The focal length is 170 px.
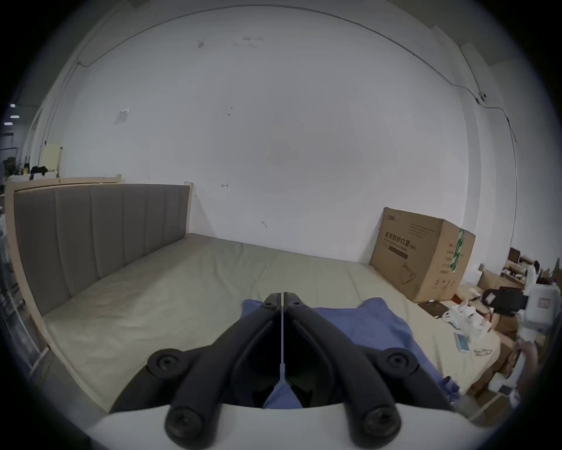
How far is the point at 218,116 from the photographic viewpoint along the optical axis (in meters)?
1.022

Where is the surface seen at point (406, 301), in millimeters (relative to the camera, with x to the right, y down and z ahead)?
(706, 427, 699)

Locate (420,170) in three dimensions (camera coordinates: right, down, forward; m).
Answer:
(1.297, -0.518, 1.134)

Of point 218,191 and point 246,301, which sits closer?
point 246,301

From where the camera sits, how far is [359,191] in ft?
3.843

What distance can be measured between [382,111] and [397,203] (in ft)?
2.678

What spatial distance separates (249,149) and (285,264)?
0.818 m

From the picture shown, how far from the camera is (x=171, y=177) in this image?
1.096 m

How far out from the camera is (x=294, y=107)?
3.389 feet

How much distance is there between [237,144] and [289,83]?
2.118ft

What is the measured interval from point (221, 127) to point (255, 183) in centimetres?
51.1

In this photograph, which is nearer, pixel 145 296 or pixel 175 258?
pixel 145 296

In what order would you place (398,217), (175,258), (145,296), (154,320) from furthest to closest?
(398,217) → (175,258) → (145,296) → (154,320)

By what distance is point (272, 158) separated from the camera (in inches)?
43.69

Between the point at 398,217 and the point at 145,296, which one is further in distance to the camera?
the point at 398,217

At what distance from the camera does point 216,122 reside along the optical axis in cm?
103.4

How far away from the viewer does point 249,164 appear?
1.112m

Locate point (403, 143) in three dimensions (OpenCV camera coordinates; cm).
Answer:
(107.4, -71.9, 109.0)

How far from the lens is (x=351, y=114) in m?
1.045

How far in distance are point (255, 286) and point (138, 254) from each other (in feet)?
1.946

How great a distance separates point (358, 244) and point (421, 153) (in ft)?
3.554

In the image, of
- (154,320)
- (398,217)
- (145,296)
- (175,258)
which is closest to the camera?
(154,320)

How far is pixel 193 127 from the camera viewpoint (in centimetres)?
102.7
